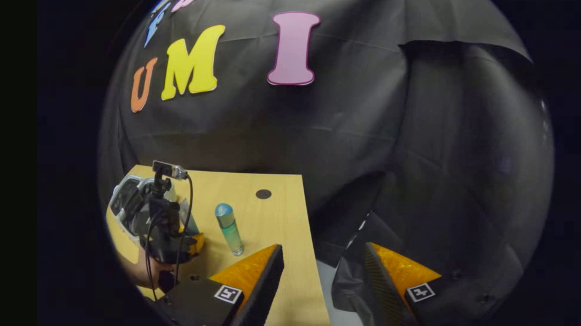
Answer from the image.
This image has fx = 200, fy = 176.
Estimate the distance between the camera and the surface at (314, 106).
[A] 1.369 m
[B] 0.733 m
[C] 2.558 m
B

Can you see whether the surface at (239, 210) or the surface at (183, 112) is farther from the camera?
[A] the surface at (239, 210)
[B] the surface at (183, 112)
B

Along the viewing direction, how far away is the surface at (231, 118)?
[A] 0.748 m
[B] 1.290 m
A

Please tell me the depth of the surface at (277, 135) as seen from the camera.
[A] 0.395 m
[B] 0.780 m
B

